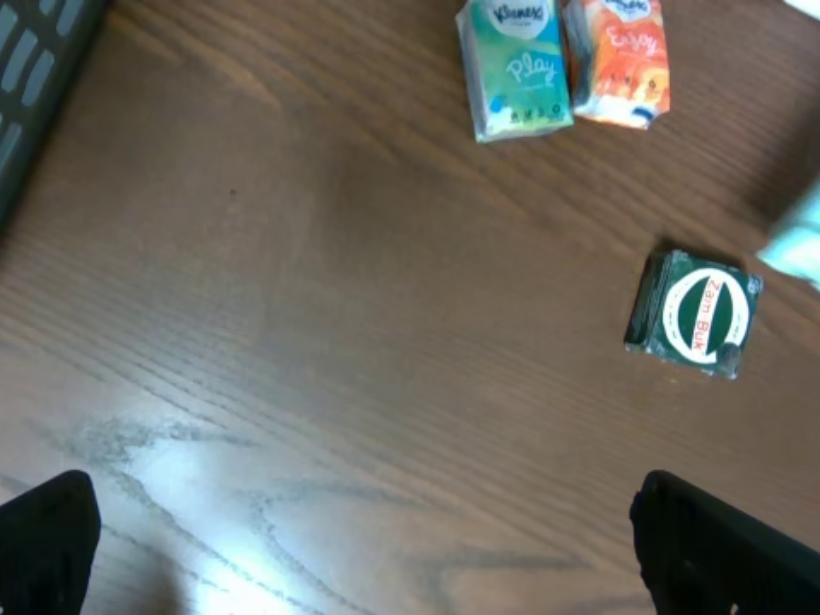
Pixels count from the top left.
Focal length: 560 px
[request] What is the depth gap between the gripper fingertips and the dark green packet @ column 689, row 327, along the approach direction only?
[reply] 21.6 centimetres
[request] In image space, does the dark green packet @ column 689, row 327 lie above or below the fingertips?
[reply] Above
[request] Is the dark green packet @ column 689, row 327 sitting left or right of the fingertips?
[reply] Right
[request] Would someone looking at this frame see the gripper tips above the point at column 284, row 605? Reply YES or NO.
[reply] YES
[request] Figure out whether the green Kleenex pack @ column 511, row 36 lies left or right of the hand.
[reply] Right
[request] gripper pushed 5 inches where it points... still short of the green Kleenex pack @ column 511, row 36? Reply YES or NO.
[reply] YES
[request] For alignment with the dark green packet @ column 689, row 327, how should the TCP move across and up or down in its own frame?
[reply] 19.3 centimetres to the right, 8.0 centimetres down
